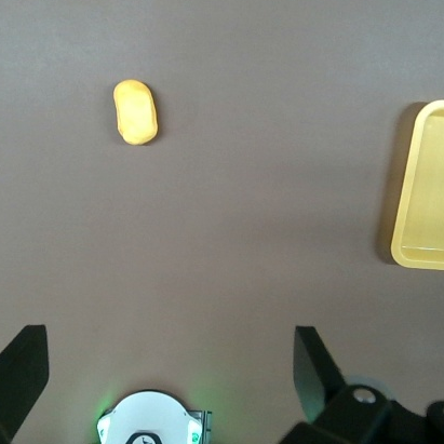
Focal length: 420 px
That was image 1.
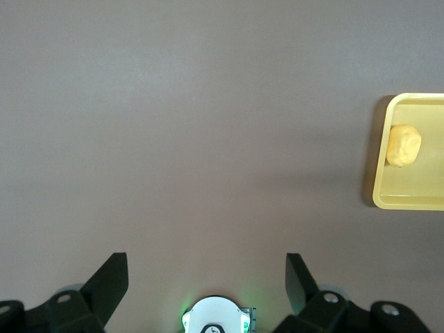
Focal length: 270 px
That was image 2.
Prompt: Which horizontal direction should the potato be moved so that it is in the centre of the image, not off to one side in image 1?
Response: right

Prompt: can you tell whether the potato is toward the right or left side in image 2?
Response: right

